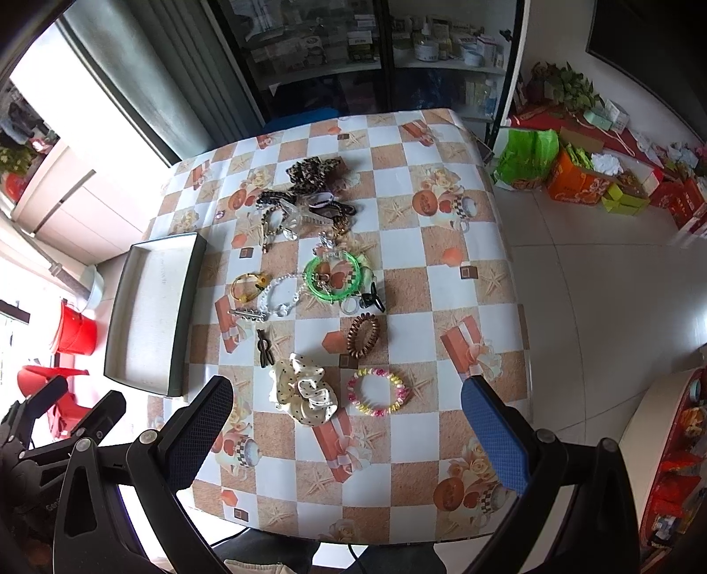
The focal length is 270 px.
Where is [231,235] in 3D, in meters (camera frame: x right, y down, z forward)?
(-0.208, -0.120, 0.455)

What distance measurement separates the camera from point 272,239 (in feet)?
1.427

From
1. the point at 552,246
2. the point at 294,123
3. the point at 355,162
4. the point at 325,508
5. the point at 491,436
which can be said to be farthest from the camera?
the point at 552,246

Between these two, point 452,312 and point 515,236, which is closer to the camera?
point 452,312

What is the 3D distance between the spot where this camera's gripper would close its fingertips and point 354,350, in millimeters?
218

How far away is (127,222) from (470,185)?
4.590 feet

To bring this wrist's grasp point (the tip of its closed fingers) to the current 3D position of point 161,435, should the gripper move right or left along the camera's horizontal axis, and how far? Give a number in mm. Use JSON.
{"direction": "left", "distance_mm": 64}

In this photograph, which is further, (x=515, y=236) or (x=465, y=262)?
(x=515, y=236)

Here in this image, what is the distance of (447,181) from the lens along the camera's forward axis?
40.6cm

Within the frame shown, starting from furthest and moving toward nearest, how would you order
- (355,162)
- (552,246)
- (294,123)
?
(552,246) → (294,123) → (355,162)

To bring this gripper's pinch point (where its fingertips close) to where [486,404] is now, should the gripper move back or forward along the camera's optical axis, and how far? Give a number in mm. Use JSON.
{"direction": "back", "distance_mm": 43}

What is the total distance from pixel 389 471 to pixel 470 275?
0.287m

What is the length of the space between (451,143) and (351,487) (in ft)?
1.986

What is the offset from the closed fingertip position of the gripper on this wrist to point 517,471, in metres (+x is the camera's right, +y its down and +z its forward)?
(0.051, 0.016, -0.070)

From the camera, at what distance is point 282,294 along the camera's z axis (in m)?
0.401

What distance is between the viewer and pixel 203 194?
1.679 feet

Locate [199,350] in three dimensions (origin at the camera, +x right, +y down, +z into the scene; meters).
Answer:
(-0.240, 0.081, 0.396)

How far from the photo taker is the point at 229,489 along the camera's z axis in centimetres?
31.6

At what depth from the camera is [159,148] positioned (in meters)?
0.533

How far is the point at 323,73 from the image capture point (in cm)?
67.9

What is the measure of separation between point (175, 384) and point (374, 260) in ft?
1.219

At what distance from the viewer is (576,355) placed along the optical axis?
2.550ft

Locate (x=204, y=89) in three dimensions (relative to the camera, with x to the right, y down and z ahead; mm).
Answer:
(-371, -552, 475)

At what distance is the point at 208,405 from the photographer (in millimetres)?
91

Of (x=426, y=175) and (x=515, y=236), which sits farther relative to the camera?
(x=515, y=236)

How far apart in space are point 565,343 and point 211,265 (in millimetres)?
1179

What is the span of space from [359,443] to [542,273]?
1022 millimetres
